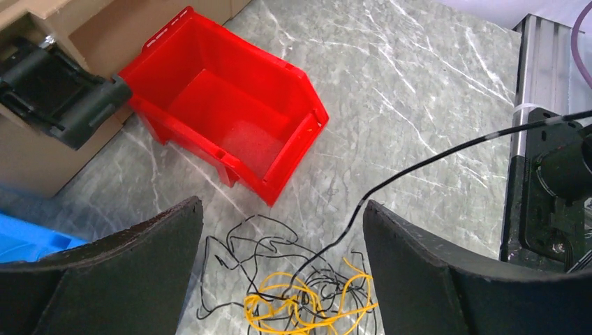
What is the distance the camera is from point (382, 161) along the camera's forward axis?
1.174 feet

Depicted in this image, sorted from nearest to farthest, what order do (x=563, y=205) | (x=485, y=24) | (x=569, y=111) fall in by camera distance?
(x=563, y=205) → (x=569, y=111) → (x=485, y=24)

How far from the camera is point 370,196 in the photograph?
0.34 m

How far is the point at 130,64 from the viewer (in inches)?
10.82

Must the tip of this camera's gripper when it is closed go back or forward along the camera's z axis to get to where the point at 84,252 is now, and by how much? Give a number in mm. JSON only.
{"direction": "back", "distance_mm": 69}

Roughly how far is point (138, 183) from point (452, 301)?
320mm

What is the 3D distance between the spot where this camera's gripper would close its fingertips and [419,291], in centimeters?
8.0

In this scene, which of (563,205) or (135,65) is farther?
(563,205)

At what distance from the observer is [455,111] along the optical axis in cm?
39.8

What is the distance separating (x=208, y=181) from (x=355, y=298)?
19.4cm

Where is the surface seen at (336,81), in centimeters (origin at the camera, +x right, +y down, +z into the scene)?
(5.3, -11.5, 39.3)

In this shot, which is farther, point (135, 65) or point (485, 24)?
point (485, 24)

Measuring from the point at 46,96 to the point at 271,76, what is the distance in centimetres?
18.9

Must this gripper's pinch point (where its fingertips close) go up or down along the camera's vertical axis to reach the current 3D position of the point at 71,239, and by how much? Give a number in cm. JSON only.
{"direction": "down", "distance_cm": 2.6}

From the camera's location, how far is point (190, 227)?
13.1 centimetres

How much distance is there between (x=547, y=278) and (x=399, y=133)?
0.35 metres

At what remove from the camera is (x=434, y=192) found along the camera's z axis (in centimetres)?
35.1

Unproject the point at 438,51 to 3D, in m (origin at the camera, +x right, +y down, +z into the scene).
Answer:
(0.209, -0.172, 0.435)

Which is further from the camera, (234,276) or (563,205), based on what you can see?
(563,205)

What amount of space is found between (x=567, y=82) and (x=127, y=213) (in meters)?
0.61

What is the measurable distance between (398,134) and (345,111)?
0.235 feet

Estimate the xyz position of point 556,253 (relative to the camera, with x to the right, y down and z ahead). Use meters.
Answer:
(0.289, 0.093, 0.330)

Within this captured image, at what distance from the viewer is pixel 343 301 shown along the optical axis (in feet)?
0.97

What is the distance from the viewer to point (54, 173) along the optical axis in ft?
0.90

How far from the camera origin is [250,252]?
0.30m

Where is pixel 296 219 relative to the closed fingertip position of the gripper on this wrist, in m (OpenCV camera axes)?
(0.007, 0.036, 0.172)

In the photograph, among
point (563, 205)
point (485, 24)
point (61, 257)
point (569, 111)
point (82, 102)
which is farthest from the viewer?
point (485, 24)
